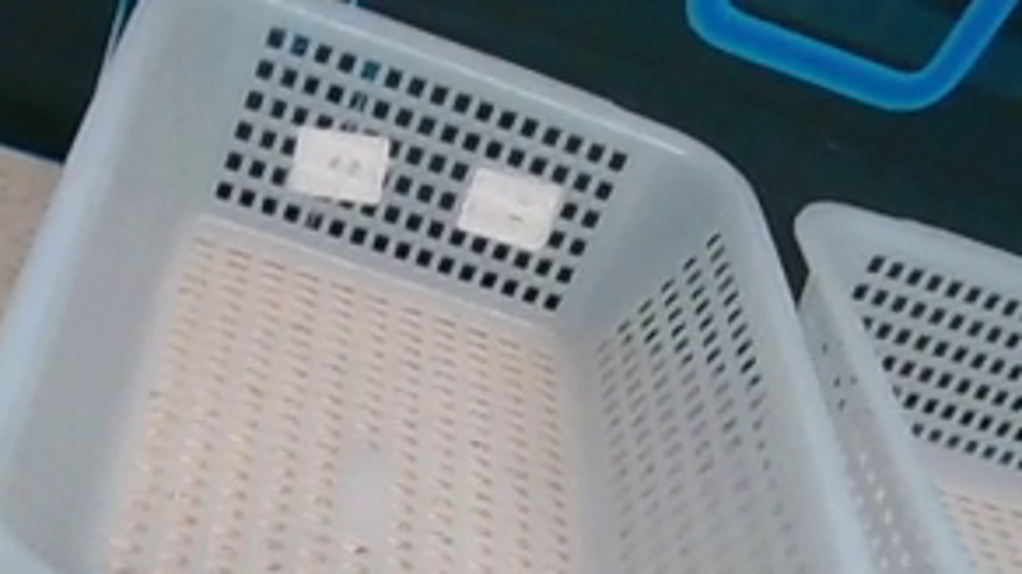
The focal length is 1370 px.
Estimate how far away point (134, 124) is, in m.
0.46
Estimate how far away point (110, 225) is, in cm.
44.0
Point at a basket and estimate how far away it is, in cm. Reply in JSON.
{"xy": [390, 481], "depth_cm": 51.6}
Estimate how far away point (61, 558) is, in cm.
42.3
